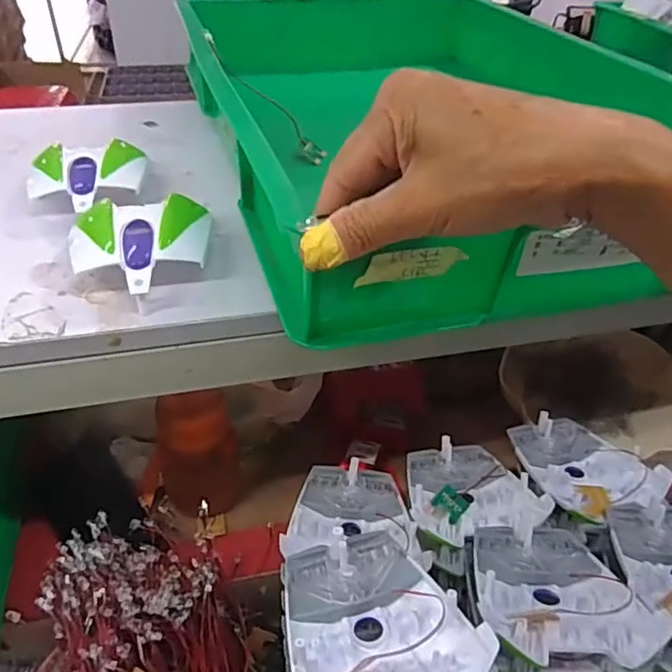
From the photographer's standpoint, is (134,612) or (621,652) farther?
(134,612)

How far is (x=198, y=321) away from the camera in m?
0.348

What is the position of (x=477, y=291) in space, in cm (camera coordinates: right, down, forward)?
(8.0, -2.5, 32.8)

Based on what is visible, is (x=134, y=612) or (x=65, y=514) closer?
(x=134, y=612)

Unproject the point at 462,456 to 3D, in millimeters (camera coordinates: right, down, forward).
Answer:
(109, 104, 502)

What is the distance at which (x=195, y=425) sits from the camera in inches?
19.37

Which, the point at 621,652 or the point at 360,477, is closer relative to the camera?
the point at 621,652

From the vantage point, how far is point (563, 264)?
33.6cm

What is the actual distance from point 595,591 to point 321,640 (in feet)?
0.570

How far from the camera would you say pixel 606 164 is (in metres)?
0.196

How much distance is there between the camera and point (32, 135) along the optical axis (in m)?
0.540

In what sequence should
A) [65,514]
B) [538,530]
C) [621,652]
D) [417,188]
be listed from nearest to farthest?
[417,188] < [621,652] < [538,530] < [65,514]

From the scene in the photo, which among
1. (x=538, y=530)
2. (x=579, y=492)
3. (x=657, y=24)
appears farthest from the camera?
(x=657, y=24)

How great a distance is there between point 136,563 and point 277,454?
182 millimetres

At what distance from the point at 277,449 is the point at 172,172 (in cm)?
29.2

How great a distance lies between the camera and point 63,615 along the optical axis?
43.3cm

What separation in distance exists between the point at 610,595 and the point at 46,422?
1.645 ft

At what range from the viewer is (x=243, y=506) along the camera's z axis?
0.561 m

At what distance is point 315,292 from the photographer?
0.966ft

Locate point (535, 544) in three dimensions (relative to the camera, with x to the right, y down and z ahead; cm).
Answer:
(13.4, 14.0, 39.4)

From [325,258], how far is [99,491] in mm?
510

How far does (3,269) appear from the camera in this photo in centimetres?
38.5

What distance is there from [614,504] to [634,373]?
0.269 m
